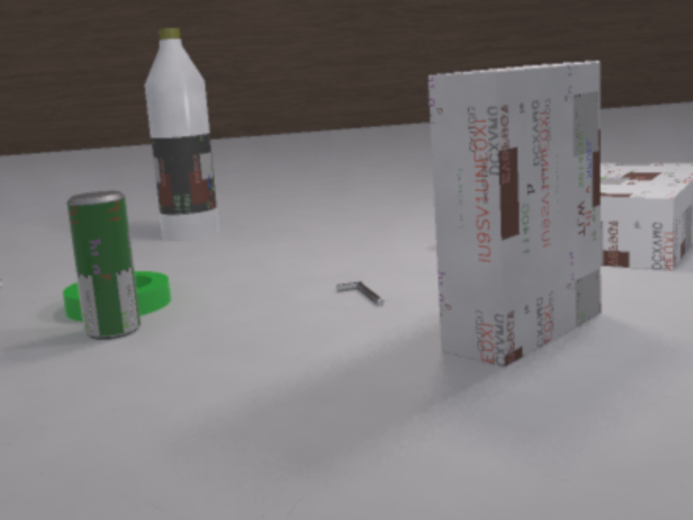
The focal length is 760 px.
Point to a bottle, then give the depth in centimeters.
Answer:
[180,143], 109.9 centimeters

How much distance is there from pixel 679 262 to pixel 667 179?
0.379 feet

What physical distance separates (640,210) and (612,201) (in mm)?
29

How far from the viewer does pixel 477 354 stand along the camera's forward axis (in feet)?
1.975

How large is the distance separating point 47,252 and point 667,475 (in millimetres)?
932

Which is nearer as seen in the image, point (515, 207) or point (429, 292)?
point (515, 207)

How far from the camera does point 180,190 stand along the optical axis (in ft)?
3.657

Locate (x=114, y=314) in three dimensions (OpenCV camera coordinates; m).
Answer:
(-0.214, 0.050, 0.701)

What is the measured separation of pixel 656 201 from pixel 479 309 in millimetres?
318

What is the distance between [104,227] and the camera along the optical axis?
681 millimetres

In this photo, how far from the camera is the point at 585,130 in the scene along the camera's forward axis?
638 millimetres

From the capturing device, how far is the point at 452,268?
60.0 centimetres

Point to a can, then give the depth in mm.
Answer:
(104, 263), 688 mm

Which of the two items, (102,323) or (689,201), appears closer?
(102,323)

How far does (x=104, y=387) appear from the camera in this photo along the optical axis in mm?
595

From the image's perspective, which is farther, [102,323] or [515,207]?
[102,323]

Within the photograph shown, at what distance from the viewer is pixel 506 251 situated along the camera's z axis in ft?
1.871

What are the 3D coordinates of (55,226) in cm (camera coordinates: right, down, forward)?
(-52.0, -6.0, 133.9)

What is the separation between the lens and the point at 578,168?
0.636 meters
